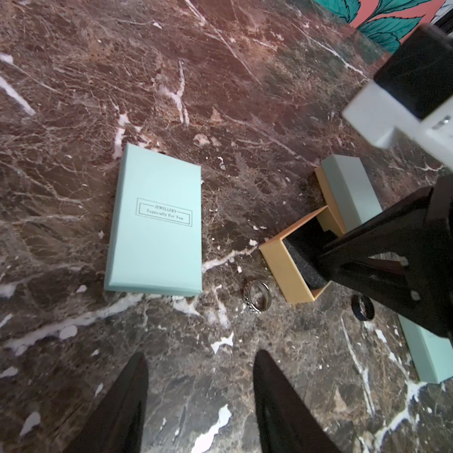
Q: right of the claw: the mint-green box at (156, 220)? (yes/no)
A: No
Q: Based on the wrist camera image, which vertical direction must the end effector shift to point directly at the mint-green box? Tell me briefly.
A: Up.
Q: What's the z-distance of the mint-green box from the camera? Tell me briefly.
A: About 145 mm.
